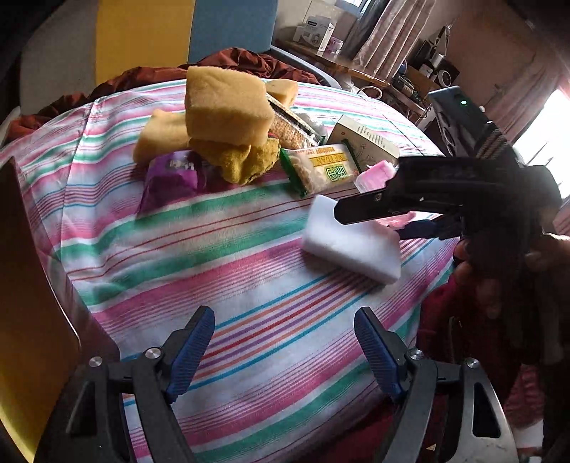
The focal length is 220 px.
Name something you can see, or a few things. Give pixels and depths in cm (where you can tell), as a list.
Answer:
- pink hair roller [377, 173]
- white foam block [351, 238]: 18.0 cm
- cream box [367, 142]: 24.4 cm
- purple packet [171, 175]: 14.6 cm

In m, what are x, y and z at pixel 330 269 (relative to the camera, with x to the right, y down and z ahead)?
(0.041, 0.017, 0.186)

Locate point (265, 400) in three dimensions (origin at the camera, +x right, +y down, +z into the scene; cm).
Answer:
(-1.2, 10.1, 12.1)

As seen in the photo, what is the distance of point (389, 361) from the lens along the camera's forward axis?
0.236 feet

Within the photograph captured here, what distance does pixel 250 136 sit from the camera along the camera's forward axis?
15.1 cm

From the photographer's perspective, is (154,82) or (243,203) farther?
(154,82)

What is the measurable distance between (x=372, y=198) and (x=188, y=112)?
0.13 metres

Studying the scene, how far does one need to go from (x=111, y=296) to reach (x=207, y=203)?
11.3 cm

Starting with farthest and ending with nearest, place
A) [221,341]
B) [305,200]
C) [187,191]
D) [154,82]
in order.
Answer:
[154,82] > [305,200] > [187,191] > [221,341]

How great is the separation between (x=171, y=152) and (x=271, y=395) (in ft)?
0.71

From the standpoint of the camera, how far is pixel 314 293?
17.0cm

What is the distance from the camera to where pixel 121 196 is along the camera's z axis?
15.6cm

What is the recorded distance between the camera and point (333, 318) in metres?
0.16

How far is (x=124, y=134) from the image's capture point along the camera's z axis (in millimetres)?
192

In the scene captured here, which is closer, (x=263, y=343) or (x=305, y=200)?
(x=263, y=343)

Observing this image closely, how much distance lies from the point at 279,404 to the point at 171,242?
0.467 feet

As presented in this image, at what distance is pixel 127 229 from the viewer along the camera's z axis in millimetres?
145

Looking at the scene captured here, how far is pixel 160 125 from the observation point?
169mm
